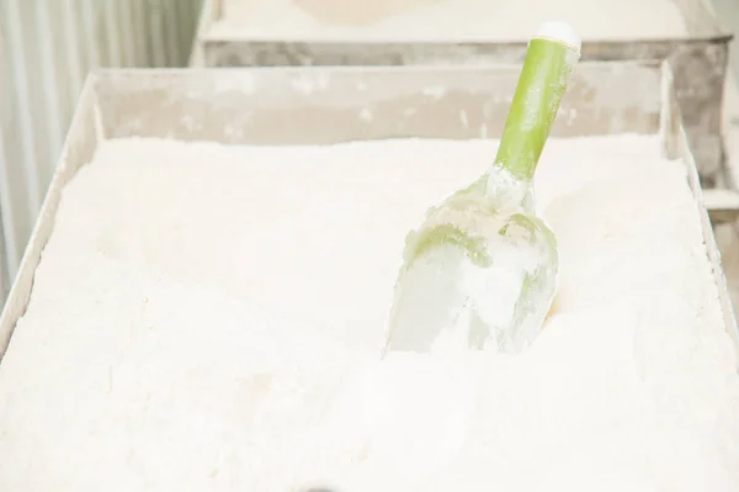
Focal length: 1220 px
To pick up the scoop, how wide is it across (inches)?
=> 4.2
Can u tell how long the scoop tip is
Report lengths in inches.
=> 1.3
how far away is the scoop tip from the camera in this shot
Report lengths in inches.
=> 36.0
